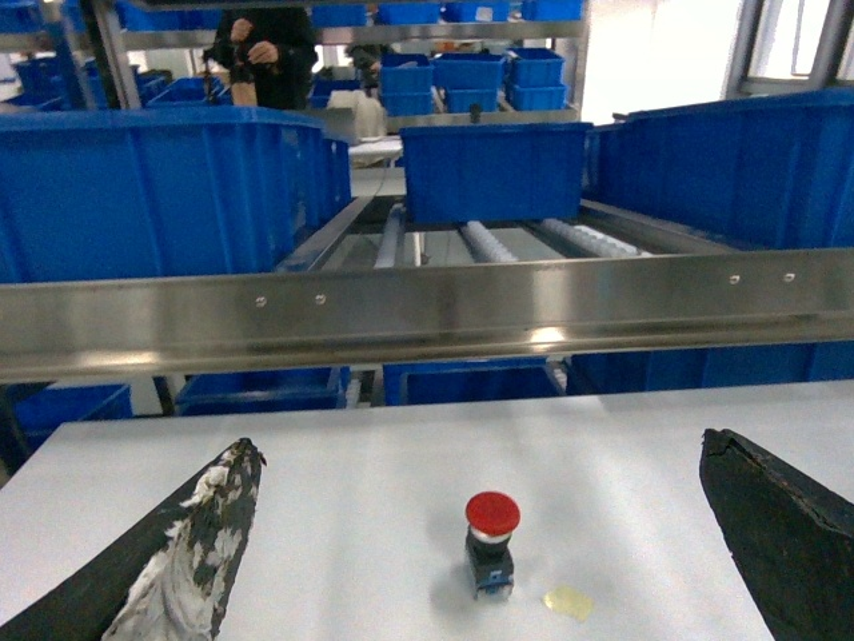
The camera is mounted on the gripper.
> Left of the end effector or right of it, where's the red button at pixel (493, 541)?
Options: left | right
right
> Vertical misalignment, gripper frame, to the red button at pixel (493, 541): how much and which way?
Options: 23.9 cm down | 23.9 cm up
23.9 cm down
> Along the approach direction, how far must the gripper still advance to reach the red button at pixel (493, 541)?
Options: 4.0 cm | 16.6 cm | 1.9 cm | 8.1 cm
16.6 cm
